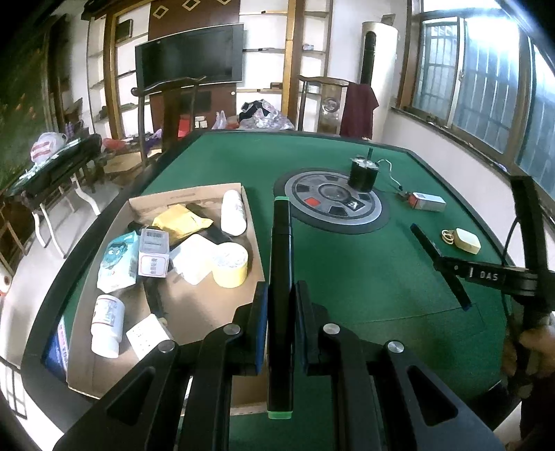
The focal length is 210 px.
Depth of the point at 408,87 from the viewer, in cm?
133.3

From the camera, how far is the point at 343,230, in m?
0.303

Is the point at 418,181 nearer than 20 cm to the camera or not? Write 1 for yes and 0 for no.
0

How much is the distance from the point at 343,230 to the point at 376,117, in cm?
189.4

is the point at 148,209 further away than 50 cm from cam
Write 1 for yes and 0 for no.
0

